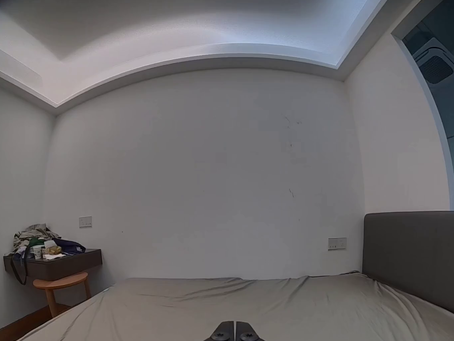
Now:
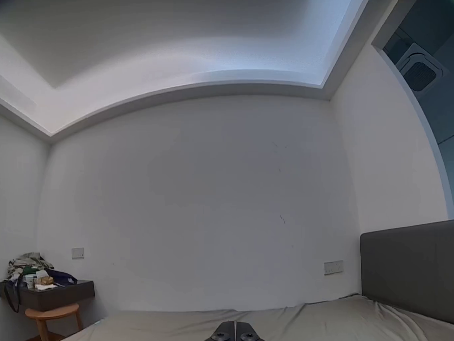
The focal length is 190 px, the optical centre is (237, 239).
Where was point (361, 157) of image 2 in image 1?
[371, 140]
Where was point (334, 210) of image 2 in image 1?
[341, 188]
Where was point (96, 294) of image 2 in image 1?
[103, 262]
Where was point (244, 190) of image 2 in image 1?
[255, 162]
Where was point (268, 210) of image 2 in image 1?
[278, 183]
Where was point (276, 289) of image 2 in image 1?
[281, 260]
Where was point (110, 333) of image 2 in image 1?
[119, 300]
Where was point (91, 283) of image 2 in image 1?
[99, 251]
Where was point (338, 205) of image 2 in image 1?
[345, 184]
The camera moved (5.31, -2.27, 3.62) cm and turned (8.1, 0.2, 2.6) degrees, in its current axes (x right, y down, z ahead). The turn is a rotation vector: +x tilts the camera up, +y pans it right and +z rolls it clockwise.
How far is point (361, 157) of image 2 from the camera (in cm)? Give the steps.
Same point in image 1: (371, 140)
Lens distortion: too large to triangulate
Estimated depth ~ 122.4 cm
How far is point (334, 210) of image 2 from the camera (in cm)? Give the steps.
Same point in image 1: (341, 188)
Lens distortion: too large to triangulate
Estimated depth ~ 137.9 cm
